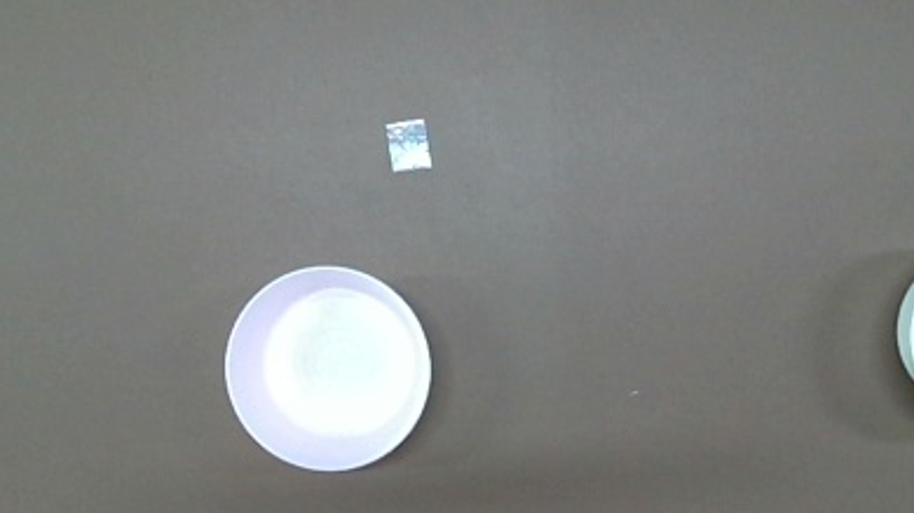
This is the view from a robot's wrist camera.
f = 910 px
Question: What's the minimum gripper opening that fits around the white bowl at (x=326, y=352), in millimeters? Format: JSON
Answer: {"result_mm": 122}

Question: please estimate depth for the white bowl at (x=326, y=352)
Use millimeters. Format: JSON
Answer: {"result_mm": 568}

